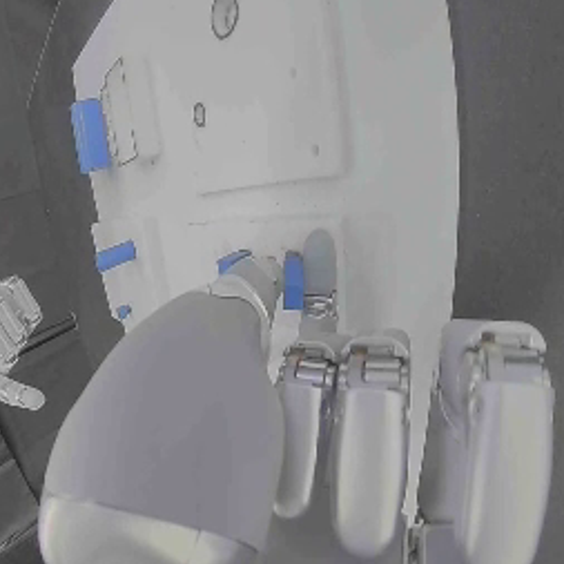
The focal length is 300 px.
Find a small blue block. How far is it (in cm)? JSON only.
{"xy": [85, 117], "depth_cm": 25.6}
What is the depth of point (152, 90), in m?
0.208
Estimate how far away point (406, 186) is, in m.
0.113
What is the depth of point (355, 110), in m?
0.118
